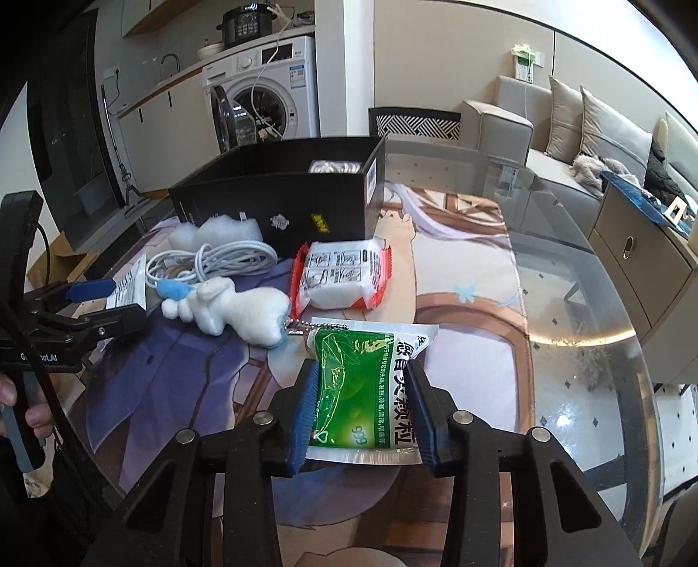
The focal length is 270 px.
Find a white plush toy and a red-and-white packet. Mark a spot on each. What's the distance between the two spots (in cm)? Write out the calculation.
White plush toy: pixel (258, 312), depth ≈ 14.5 cm
Red-and-white packet: pixel (347, 274), depth ≈ 16.3 cm
Difference in the image plane ≈ 5.5 cm
Depth difference = 16.3 - 14.5 = 1.8 cm
Straight-line distance = sqrt(difference in the image plane^2 + depth difference^2) = sqrt(5.5^2 + 1.8^2) = 5.8 cm
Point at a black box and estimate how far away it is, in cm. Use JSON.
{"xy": [265, 182], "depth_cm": 16.5}
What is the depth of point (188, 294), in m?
0.153
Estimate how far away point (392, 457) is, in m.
0.096
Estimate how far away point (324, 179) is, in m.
0.158
